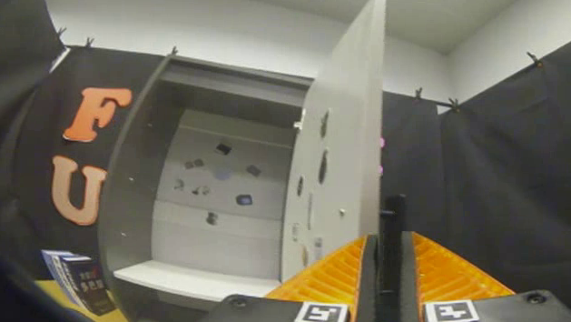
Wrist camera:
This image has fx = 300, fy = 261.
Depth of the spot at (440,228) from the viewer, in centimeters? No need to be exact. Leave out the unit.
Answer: 122
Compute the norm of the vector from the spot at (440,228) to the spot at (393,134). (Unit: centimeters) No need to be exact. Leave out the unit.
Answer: 57
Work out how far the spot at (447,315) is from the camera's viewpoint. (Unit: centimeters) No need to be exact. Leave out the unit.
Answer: 6
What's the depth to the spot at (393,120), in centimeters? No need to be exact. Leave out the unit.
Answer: 136
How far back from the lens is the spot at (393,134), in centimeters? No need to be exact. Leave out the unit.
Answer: 134
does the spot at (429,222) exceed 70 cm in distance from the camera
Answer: yes
